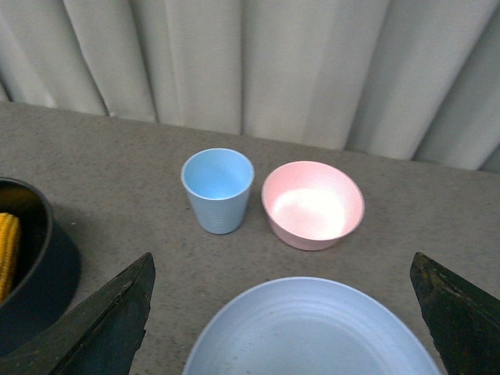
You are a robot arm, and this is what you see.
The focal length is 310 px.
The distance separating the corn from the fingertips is 0.359 m.
